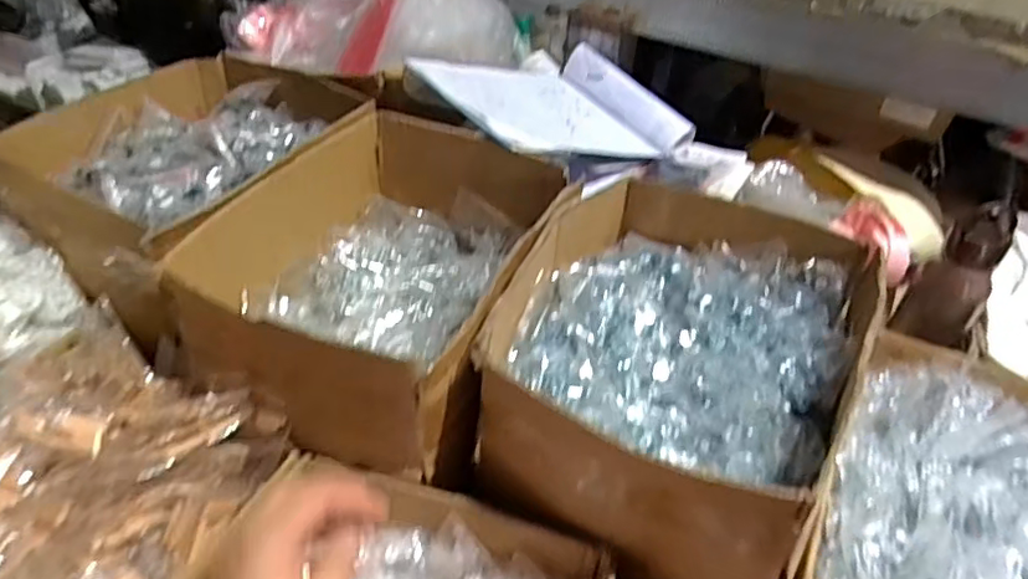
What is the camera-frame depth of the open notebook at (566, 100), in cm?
85.6
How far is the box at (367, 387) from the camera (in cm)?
64.0
